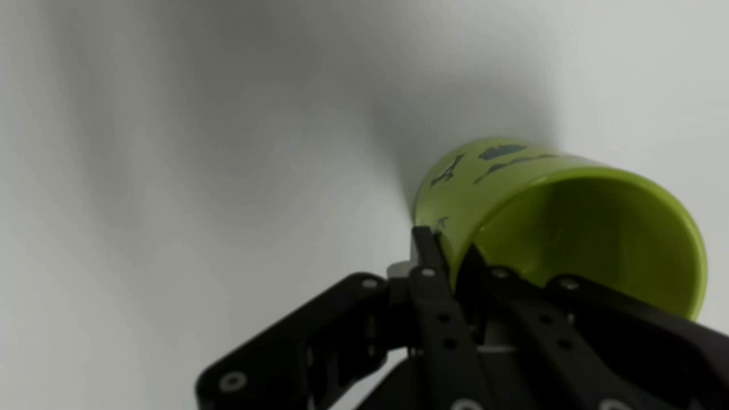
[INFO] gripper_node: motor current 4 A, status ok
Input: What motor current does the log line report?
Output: 4 A
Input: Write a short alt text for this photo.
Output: A black gripper at the rim of a lime-green cup with dark markings, against a pale grey surface.
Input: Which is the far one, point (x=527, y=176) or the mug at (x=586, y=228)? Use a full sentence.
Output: Between point (x=527, y=176) and the mug at (x=586, y=228), the one lying at greater depth is the mug at (x=586, y=228).
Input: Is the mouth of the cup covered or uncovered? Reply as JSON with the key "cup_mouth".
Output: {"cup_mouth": "uncovered"}
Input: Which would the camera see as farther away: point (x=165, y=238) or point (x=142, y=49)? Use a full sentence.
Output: Looking at point (x=165, y=238) and point (x=142, y=49), the one further back is point (x=165, y=238).
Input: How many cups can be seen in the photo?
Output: There is one cup in the photo.
